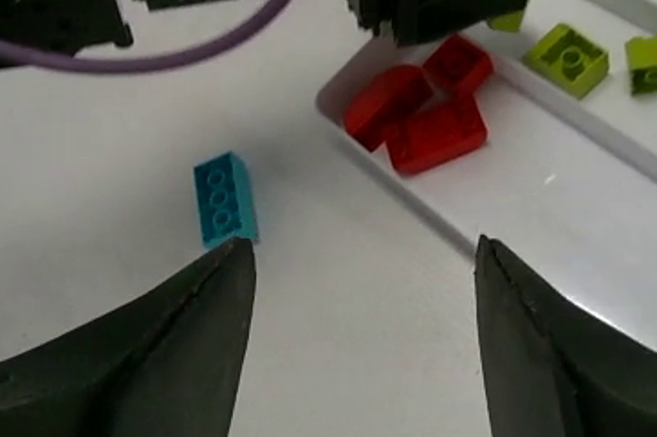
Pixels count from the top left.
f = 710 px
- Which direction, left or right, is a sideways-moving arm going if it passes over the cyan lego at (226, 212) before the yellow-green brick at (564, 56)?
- Right.
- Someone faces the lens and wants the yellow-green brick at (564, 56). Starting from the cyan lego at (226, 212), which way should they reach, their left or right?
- Left.
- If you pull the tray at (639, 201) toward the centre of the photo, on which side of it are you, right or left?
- Left.
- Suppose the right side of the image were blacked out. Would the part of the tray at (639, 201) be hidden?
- Yes.
